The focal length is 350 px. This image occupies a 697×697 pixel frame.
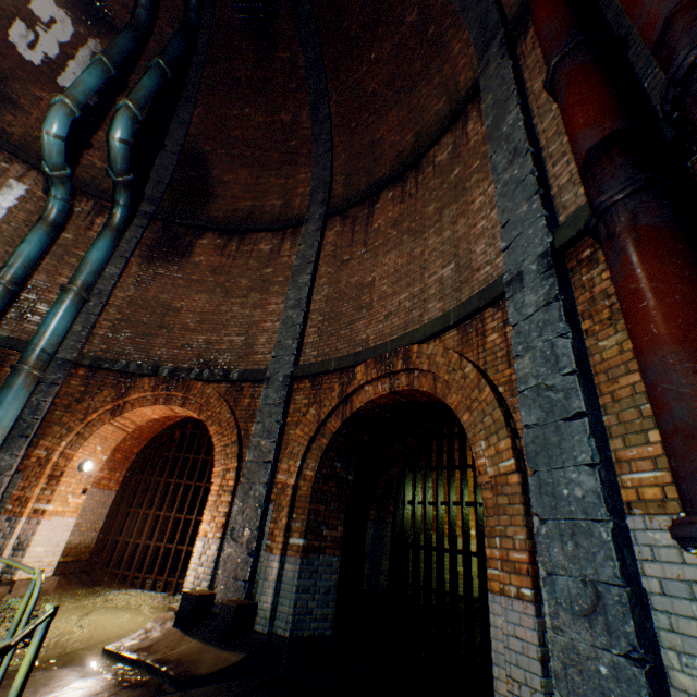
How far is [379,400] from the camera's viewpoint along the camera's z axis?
6180 millimetres

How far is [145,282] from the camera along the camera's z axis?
9.72 m

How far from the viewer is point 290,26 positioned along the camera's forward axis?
36.4ft

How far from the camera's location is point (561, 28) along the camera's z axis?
355 centimetres

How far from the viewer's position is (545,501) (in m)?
2.94

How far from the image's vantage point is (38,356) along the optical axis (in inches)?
302

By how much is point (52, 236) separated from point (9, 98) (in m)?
4.28

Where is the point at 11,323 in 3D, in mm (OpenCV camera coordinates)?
(-7911, -575, 8180)

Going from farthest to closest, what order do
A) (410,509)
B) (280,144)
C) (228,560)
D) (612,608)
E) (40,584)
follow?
(280,144)
(410,509)
(228,560)
(40,584)
(612,608)

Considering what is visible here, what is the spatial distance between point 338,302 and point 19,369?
22.9 ft

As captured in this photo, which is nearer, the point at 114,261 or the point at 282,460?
the point at 282,460

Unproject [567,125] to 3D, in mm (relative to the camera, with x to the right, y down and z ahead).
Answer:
(1979, -2008, 3143)

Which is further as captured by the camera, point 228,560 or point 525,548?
point 228,560

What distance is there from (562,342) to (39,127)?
46.0ft

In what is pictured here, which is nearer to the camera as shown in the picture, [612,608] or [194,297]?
[612,608]

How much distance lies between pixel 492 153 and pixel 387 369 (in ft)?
12.2

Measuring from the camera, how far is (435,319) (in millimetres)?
5445

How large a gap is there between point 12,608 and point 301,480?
18.6ft

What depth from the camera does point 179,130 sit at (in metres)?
11.5

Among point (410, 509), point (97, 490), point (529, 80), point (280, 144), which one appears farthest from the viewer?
point (280, 144)

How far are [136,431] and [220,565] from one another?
5.55 metres

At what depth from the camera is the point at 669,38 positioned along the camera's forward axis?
2.03 m

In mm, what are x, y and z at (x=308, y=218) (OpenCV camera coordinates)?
(-1143, -3743, 10023)
